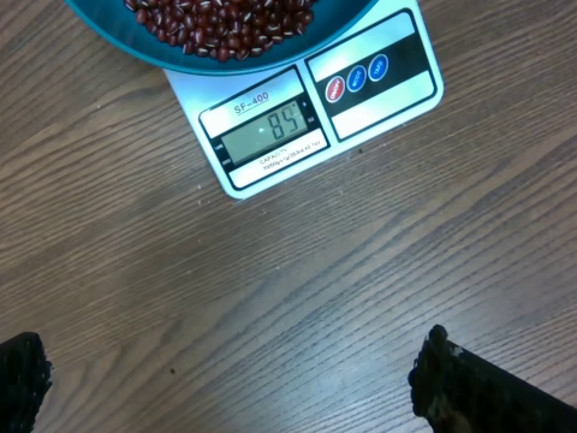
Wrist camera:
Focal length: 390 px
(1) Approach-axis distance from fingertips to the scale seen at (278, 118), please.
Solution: 18 cm
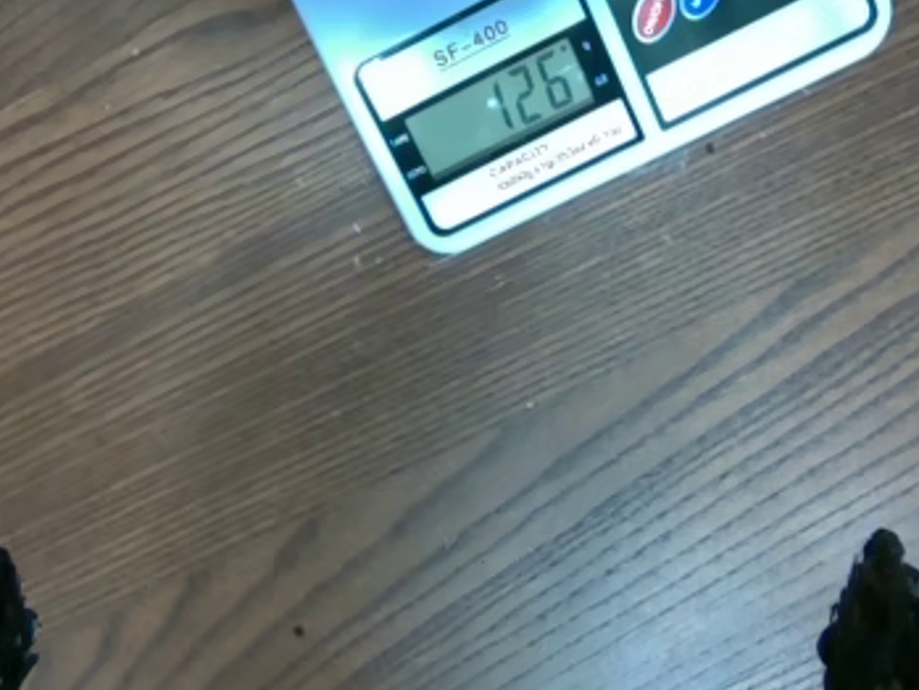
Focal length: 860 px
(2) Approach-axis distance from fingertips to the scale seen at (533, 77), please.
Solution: 18 cm
